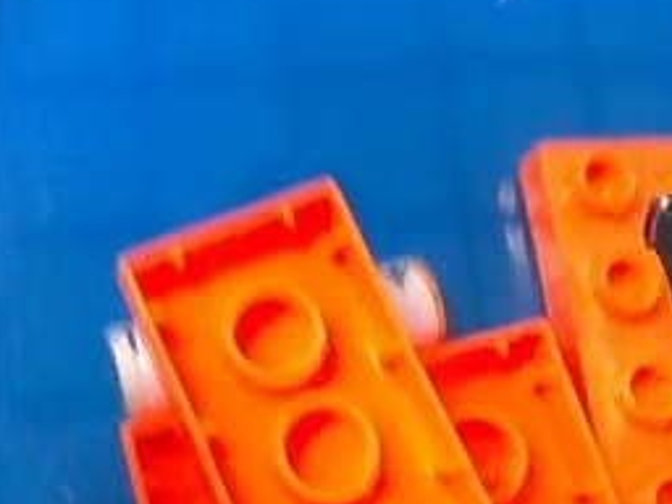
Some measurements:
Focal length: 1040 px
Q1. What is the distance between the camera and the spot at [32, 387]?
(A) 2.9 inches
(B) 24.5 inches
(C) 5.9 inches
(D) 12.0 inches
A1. C

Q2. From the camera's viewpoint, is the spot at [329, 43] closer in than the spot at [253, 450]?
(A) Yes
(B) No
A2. B

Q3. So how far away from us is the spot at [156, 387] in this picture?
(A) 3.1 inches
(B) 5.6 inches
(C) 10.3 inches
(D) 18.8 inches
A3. B

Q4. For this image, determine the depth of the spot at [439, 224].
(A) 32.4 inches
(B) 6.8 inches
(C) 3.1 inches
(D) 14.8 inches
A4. B

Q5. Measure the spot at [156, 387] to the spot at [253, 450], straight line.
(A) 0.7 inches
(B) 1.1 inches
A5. A

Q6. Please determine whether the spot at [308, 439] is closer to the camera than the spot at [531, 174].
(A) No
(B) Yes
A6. B

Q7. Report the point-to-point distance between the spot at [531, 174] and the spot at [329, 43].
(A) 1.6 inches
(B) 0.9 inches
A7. A

